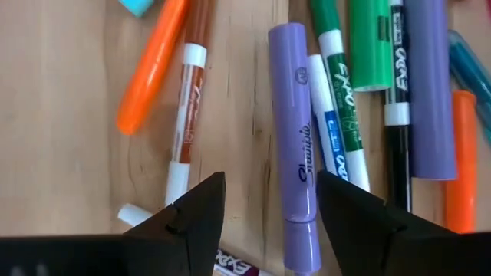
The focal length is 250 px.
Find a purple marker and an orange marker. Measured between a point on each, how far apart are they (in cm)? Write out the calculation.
Purple marker: at (292, 114), depth ≈ 11.6 cm
Orange marker: at (143, 87), depth ≈ 11.8 cm
Offset across the image ≈ 7.2 cm
Depth offset = 11.8 - 11.6 = 0.2 cm
Total distance = √(offset across the image² + depth offset²) = √(7.2² + 0.2²) = 7.2 cm
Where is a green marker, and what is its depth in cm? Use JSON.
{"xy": [370, 48], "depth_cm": 11.6}
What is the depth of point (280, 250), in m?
0.128
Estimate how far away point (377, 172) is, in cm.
12.8
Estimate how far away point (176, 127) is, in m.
0.121
